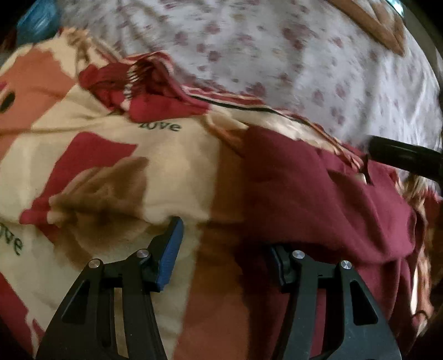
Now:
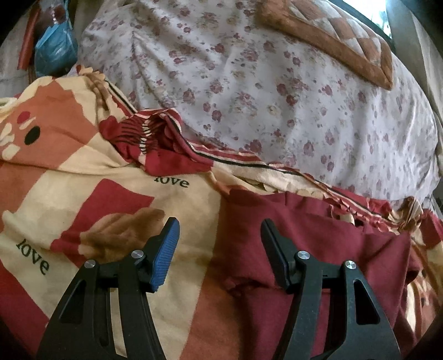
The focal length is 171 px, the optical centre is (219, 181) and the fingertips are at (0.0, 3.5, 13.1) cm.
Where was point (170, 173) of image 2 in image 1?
[158, 118]
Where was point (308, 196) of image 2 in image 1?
[322, 149]
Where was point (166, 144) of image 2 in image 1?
[155, 89]
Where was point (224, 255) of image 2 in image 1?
[225, 213]
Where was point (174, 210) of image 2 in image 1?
[162, 156]
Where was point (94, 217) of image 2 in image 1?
[67, 177]
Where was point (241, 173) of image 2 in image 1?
[242, 117]
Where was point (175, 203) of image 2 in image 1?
[163, 148]
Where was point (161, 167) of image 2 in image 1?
[148, 112]
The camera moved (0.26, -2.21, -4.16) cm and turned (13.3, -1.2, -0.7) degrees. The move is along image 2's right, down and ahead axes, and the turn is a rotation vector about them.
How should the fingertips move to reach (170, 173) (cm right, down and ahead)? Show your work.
Same point in image 1: (158, 118)
Lens distortion: too large to triangulate
Estimated depth ≈ 26.1 cm
Right of the camera ≈ -7.7 cm
Down from the camera ≈ -1.3 cm
Offset = (right, down, depth) − fingertips = (-7.7, -1.3, 26.1) − (0.0, 3.5, 13.1) = (-7.7, -4.8, 13.0) cm
If I closed now, would that point be between the fingertips? no
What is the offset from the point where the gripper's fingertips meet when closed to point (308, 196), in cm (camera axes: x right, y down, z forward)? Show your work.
Same point in image 1: (322, 149)
Lens distortion: too large to triangulate
Estimated depth ≈ 27.1 cm
Right of the camera ≈ 15.8 cm
Down from the camera ≈ 2.7 cm
Offset = (right, down, depth) − fingertips = (15.8, 2.7, 27.1) − (0.0, 3.5, 13.1) = (15.8, -0.8, 14.0) cm
If I closed now, would that point be between the fingertips? no
